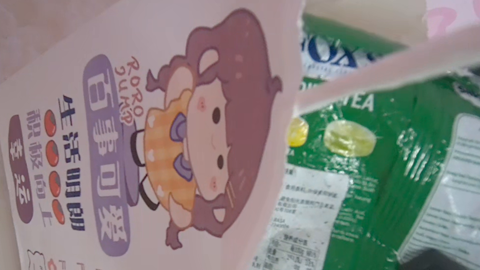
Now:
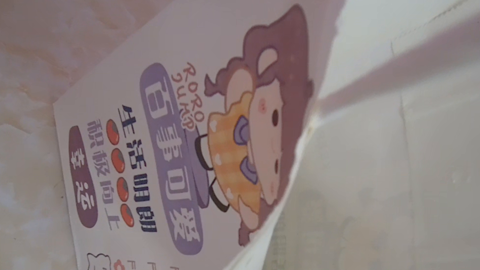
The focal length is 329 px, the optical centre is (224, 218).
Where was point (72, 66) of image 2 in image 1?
out of view
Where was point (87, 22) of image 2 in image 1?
out of view
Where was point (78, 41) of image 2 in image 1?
out of view
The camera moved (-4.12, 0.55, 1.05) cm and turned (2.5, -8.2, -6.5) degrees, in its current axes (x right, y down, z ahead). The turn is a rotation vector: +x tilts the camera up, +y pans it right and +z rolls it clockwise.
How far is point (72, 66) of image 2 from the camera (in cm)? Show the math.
Same point in image 1: out of view, so can't triangulate
Depth ≈ 29.2 cm
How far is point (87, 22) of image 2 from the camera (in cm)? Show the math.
Same point in image 1: out of view, so can't triangulate
Depth ≈ 30.4 cm
